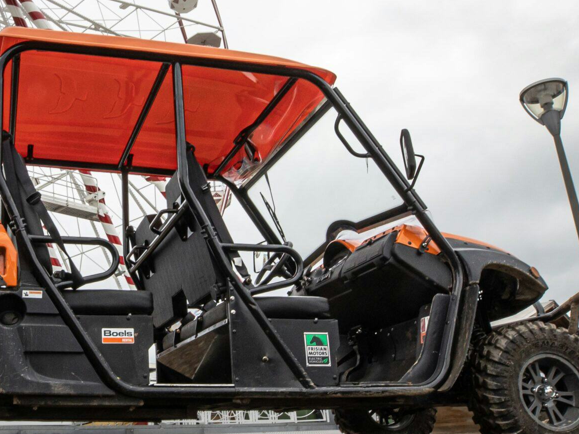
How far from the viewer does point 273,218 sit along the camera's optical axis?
4.29 m

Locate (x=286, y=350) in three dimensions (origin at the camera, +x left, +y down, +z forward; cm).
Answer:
(3, 61, 329)

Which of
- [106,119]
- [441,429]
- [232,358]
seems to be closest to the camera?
[232,358]

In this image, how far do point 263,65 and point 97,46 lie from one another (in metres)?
0.87

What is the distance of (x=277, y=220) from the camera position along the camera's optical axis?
4.29 meters

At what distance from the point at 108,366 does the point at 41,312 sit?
39cm

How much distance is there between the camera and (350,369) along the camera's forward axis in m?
4.35

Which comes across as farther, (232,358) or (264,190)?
(264,190)

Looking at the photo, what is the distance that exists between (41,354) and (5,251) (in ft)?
1.63

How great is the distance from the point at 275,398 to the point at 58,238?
123 cm

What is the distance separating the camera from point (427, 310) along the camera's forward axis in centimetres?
386

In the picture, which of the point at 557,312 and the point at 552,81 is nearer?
the point at 557,312

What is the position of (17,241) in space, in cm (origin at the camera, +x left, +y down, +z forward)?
(126, 12, 309)

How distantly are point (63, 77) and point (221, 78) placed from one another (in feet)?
2.80

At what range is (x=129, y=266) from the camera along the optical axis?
168 inches

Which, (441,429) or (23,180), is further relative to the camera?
(441,429)

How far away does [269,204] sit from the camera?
4319 mm

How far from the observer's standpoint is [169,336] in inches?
156

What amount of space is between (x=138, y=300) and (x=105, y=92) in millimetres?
1213

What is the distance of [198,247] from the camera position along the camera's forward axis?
11.8ft

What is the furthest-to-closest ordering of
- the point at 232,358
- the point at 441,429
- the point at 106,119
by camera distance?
1. the point at 441,429
2. the point at 106,119
3. the point at 232,358

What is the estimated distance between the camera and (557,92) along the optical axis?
26.1 feet

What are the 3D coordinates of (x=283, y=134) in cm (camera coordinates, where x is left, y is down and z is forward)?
(5, -50, 425)
